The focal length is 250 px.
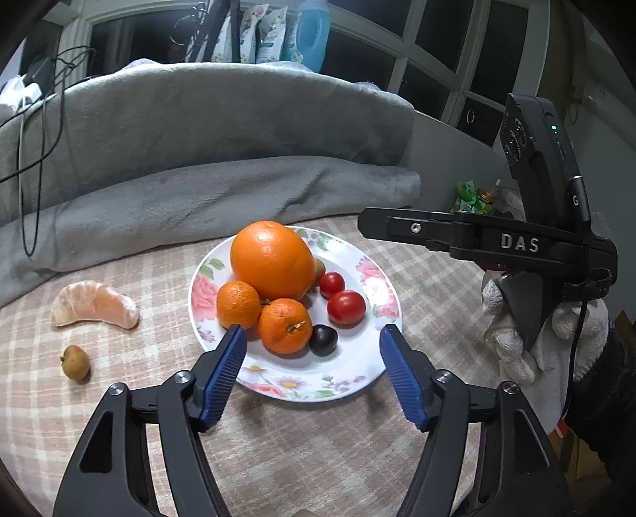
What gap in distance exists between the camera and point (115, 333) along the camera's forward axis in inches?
6.19

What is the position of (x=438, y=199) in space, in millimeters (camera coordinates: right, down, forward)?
(354, -182, 611)

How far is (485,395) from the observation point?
6.5 cm

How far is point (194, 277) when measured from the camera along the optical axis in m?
0.183

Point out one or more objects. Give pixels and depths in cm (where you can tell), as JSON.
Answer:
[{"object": "loose longan", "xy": [75, 362]}, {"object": "floral white plate", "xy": [373, 294], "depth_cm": 22.7}, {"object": "checked tablecloth", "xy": [429, 286], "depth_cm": 28.9}, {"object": "rolled grey blanket", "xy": [206, 203], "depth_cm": 25.5}, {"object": "dark plum", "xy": [322, 340], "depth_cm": 18.3}]

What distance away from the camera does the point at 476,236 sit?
90mm

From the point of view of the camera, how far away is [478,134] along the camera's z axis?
1363 millimetres

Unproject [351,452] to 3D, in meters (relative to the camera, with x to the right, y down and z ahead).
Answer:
(0.028, 0.134, 0.135)

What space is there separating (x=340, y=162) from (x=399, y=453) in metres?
0.362

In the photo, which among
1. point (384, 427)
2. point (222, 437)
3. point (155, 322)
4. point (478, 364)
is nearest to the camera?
point (222, 437)

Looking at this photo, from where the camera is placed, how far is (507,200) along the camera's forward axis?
826 millimetres

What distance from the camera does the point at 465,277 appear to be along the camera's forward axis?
0.319 metres

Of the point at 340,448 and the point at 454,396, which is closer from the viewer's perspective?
the point at 454,396

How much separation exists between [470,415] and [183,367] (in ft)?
0.615

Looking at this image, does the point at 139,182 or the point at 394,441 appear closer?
the point at 394,441

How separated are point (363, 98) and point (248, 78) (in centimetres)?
17.7

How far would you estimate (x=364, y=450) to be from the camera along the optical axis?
137mm

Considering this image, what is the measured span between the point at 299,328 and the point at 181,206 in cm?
18.5
